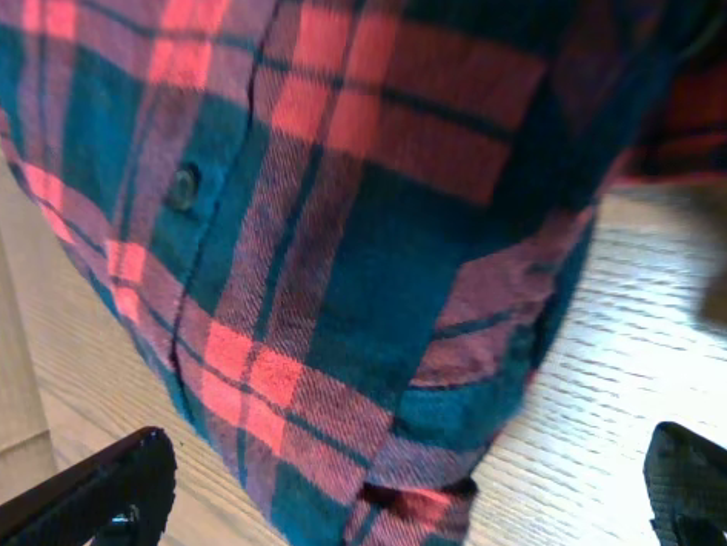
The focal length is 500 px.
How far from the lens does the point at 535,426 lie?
145mm

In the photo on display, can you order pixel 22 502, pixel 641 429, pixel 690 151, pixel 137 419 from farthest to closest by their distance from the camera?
pixel 137 419 > pixel 641 429 > pixel 690 151 > pixel 22 502

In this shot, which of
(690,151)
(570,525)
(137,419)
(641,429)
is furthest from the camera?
(137,419)

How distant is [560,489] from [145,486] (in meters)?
0.115

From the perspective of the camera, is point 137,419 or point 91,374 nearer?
point 137,419

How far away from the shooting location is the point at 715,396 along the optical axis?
0.111 metres

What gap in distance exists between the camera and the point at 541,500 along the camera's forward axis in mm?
149

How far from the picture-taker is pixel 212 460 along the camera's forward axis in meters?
0.274

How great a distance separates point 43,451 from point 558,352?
47.8cm

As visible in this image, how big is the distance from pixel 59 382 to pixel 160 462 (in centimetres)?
35.7

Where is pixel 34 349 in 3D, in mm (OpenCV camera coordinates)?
(-258, 60, 408)

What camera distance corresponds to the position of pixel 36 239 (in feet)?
1.138

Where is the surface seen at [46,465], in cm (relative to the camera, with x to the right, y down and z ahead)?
(-27.8, 16.9, 45.6)

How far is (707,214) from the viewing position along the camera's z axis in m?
0.104

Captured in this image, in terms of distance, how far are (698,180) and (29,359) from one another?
0.484m

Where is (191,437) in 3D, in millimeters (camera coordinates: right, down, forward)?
(-95, 92, 284)

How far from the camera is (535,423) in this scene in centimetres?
14.4

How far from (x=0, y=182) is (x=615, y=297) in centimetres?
40.2

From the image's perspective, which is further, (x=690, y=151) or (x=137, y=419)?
(x=137, y=419)

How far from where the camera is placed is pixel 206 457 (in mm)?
278

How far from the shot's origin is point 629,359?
0.122 m
